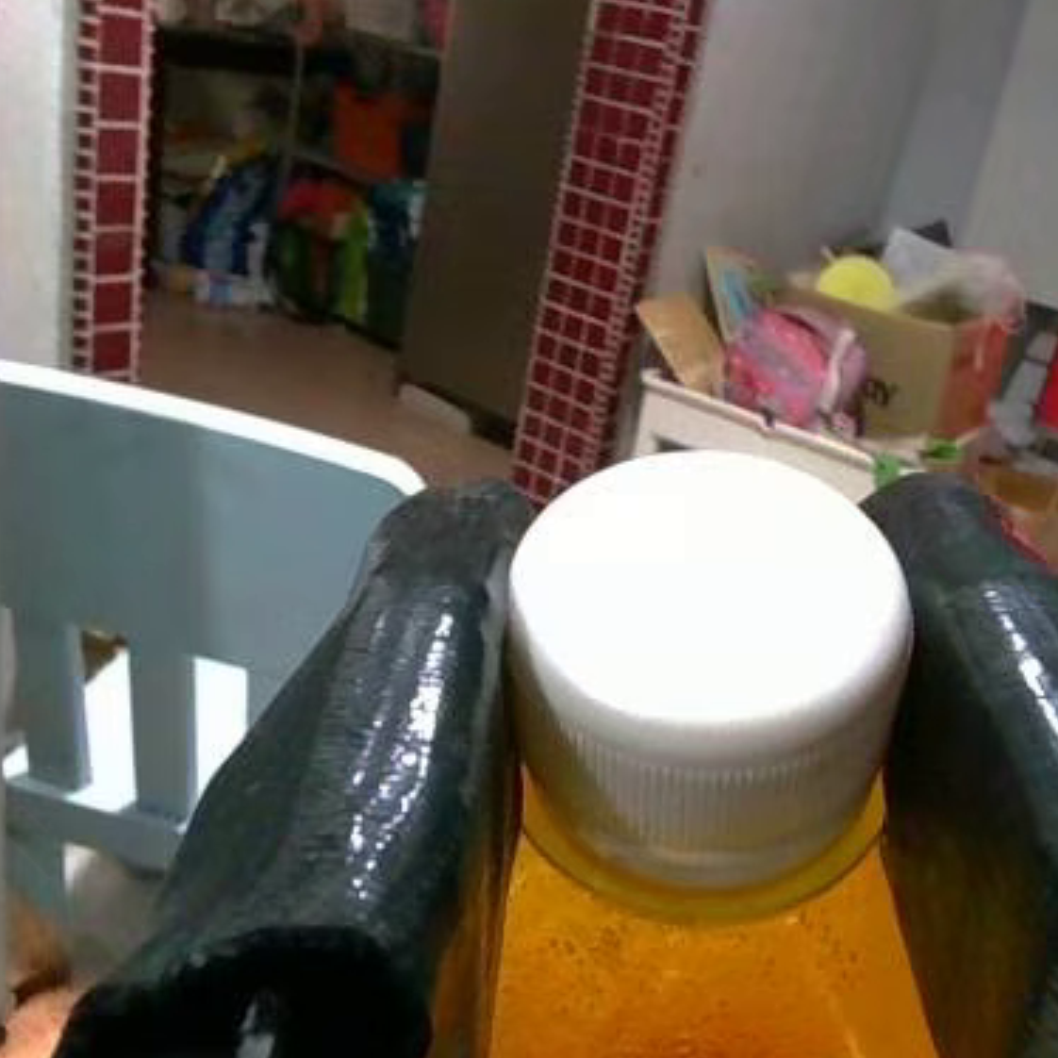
the white cap located at 711,606 depth estimate: 7.5 cm
the white cap located at 711,606 - width: 2.5 cm
